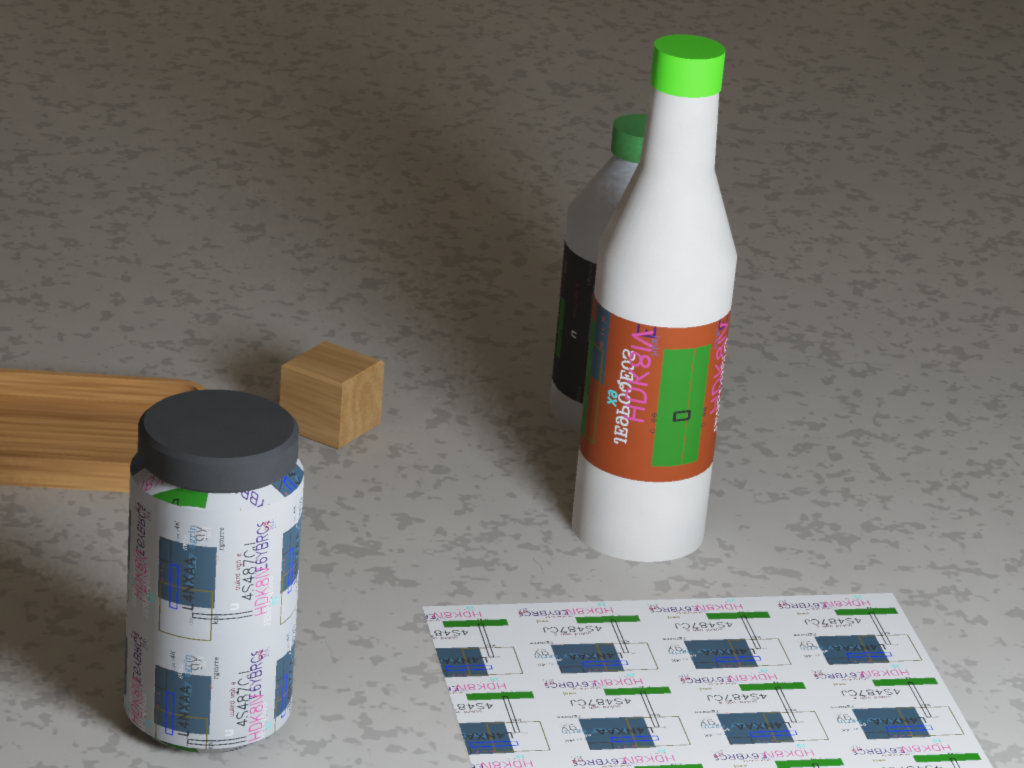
Operator: Which is the far one, the jar located at [212, 570] or the cube located at [333, 393]?
Robot: The cube
Operator: Depth of the bottle located at [659, 326] from the viewer?
Robot: 1.34 meters
Operator: What's the distance between the bottle located at [659, 326] and the cube located at [333, 393]?
Robot: 0.19 meters
Operator: Find the depth of the spot at pixel [951, 199].
Robot: 1.80 meters
Operator: Estimate the distance between the camera and the spot at pixel [649, 58].
Robot: 1.97 meters
Operator: distance camera the spot at pixel [671, 738]
Robot: 1.26 meters
Operator: What's the depth to the spot at pixel [114, 414]?
Robot: 1.47 meters
Operator: Please verify whether the lens is less than 3 meters from the spot at pixel [773, 704]. (yes/no)
Robot: Yes
